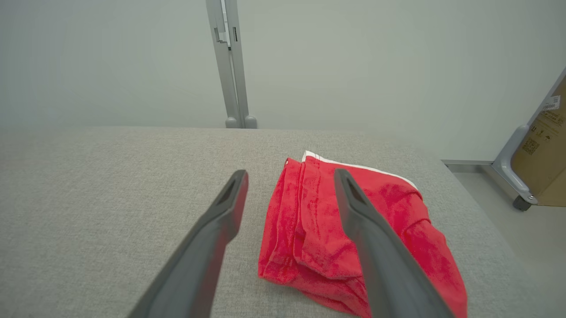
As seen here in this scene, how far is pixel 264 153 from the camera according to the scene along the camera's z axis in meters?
0.32

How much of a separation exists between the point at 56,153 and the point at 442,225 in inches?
20.87

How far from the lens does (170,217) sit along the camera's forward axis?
0.22 m

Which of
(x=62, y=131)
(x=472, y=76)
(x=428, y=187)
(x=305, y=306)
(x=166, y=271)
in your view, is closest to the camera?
(x=166, y=271)

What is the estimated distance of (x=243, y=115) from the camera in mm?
671

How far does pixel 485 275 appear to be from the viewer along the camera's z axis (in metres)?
0.18

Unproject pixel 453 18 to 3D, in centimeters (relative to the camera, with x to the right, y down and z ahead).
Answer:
(39.0, -31.9, 47.7)

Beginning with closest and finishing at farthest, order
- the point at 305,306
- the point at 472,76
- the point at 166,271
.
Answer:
the point at 166,271, the point at 305,306, the point at 472,76

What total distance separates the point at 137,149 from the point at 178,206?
0.15 m

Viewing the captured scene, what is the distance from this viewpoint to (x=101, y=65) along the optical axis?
56.9cm

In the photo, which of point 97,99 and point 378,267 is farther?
point 97,99

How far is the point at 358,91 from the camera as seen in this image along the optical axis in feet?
2.00

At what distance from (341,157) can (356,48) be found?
370 mm

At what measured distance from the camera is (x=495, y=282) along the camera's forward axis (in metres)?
0.18

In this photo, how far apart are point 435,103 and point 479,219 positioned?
493 millimetres

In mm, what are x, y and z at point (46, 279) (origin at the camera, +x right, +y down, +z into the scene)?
(-201, 104, 171)

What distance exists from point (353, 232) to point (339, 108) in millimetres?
609

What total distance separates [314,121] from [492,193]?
650mm

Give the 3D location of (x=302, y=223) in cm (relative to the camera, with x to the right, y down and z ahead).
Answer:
(1.5, 4.9, 15.9)

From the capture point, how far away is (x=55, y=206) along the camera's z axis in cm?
23.1

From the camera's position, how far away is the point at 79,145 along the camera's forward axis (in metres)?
0.34

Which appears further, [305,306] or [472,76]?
[472,76]

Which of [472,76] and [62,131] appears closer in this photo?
[62,131]
